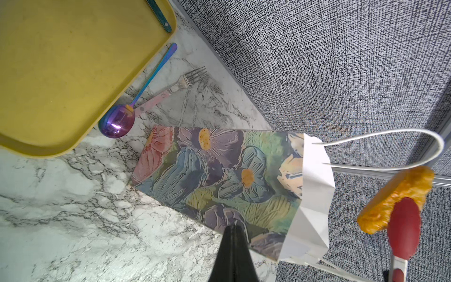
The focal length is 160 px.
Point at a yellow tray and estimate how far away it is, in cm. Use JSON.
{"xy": [77, 48], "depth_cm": 21.1}
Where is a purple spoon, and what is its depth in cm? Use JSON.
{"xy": [116, 121], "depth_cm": 23.8}
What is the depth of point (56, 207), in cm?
20.5
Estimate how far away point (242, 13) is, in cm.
34.7
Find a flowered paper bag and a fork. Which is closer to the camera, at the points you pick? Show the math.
Flowered paper bag: pixel (254, 179), depth: about 13.9 cm
Fork: pixel (196, 74), depth: about 36.2 cm
Depths: 13.9 < 36.2
Answer: flowered paper bag
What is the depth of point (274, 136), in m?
0.135
